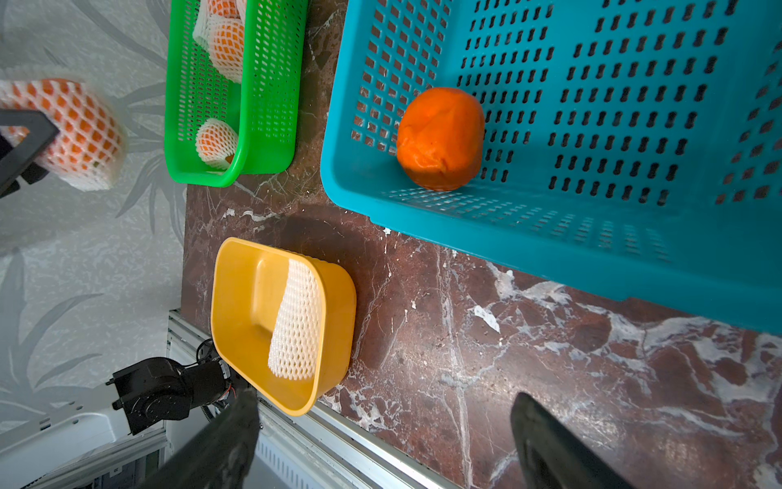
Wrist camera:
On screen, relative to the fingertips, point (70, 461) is lower.
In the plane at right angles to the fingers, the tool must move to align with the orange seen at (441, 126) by 4.1 centimetres to the right and 7.1 centimetres up.
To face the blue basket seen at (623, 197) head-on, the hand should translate 16.6 centimetres to the right and 3.1 centimetres up.
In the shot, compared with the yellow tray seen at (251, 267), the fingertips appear lower.
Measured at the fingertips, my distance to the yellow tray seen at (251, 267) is 40.0 centimetres.
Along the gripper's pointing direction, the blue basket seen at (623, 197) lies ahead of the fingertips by 12.4 centimetres.
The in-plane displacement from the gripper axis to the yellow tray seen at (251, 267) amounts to 21.0 centimetres to the left and 13.5 centimetres down.
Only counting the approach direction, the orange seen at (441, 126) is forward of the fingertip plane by 15.0 centimetres.
